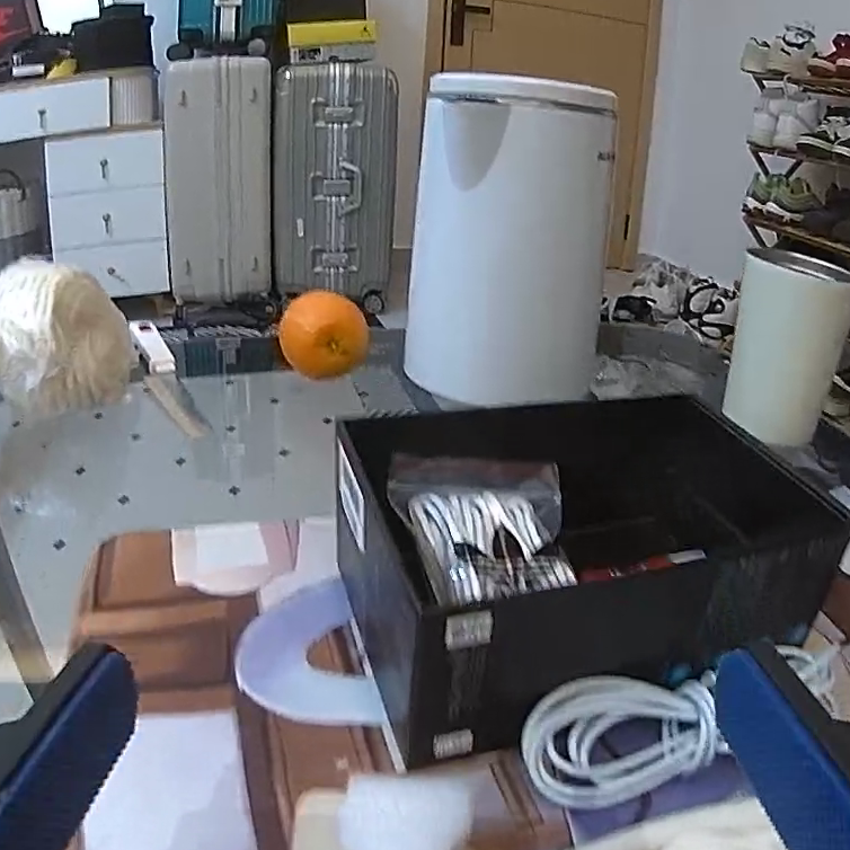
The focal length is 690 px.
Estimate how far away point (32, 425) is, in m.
0.412
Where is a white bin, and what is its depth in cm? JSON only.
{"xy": [516, 162], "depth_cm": 40.5}
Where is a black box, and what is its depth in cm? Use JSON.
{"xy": [654, 477], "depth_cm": 33.9}
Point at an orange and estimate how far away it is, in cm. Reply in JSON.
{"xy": [321, 325], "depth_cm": 46.4}
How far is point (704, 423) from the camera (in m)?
0.310
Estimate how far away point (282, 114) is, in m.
1.696
